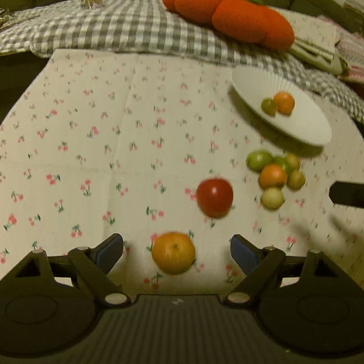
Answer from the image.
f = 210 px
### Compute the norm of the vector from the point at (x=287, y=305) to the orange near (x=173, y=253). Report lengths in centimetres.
10.7 centimetres

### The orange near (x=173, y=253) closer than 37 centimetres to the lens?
yes

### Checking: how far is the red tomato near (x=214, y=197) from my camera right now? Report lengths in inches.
7.7 inches

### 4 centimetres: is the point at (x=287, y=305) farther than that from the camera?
yes

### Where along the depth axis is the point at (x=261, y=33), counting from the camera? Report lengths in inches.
14.2 inches

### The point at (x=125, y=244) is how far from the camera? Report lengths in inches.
7.0 inches

